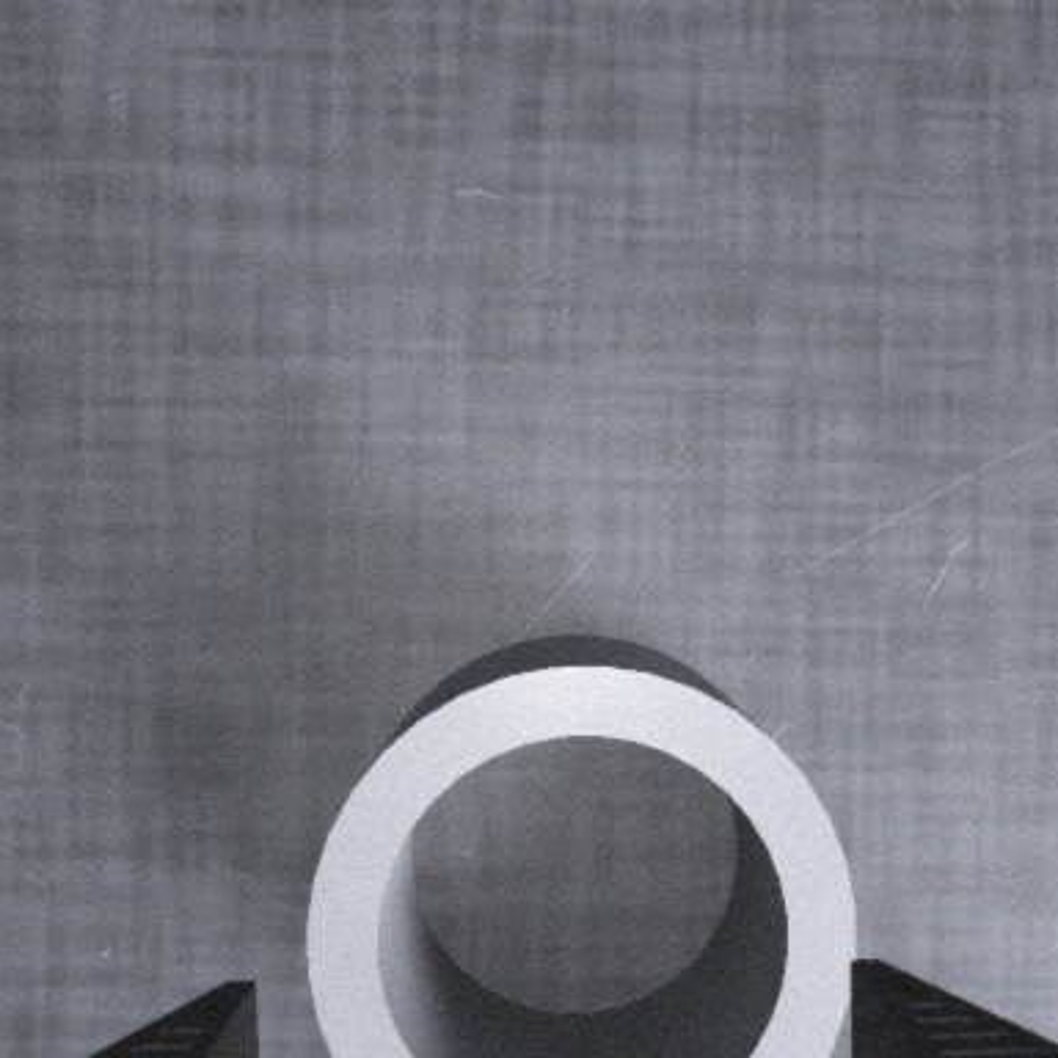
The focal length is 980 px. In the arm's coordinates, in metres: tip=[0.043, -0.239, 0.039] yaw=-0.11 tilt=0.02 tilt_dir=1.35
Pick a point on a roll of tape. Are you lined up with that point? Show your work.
Roll of tape: at (709, 1007)
Where the gripper would land: (550, 805)
Gap right in the picture: about 0.033 m
Gap up in the picture: about -0.038 m
Picture right, in the arm's axes = (cos(yaw), sin(yaw)) = (cos(-0.11), sin(-0.11)) = (0.994, -0.110)
Picture up, in the arm's axes = (-sin(yaw), cos(yaw)) = (0.110, 0.994)
Move = gap right * picture right + gap up * picture up = 0.033 * (0.994, -0.110) + (-0.038) * (0.110, 0.994) = (0.029, -0.041) m
Target = tip + move = (0.043, -0.239) + (0.029, -0.041) = (0.072, -0.280) m
Length of the move = sqrt(0.029^2 + (-0.041)^2) = 0.050 m
Lined up (within 0.02 m)? 0.050 >= 0.02, so no
